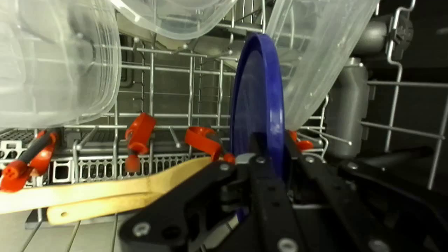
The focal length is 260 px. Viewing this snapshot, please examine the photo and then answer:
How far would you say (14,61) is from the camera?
0.726 ft

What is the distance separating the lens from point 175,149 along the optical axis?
0.325 m

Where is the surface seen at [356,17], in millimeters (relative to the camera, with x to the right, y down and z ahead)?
(121, -99, 234)

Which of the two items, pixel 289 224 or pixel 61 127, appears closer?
pixel 289 224

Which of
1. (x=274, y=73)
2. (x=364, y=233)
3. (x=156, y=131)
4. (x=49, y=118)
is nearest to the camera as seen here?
(x=364, y=233)

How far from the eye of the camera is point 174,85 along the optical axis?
35.5 cm

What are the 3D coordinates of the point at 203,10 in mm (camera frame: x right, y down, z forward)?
(-20, -111, 247)

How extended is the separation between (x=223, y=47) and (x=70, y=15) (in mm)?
172

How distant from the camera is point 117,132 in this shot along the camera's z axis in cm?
31.1

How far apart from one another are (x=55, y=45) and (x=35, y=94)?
0.167 feet

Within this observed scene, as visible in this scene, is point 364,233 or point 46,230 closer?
point 364,233

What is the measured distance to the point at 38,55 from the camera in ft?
0.742

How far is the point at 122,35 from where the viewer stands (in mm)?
297

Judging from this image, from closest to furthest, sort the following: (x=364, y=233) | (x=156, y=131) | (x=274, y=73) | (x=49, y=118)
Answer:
(x=364, y=233) → (x=274, y=73) → (x=49, y=118) → (x=156, y=131)

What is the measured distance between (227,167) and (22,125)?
23.8 cm

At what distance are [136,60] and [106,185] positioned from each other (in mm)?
156

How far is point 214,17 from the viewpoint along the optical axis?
26.6 centimetres

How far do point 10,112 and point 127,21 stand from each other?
0.143 m

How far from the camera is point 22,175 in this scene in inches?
7.75

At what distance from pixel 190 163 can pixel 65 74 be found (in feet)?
0.534

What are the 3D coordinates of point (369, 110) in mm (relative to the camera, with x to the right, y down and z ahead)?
(197, -20, 347)

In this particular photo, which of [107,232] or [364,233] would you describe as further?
[107,232]

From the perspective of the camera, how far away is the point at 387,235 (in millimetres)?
72
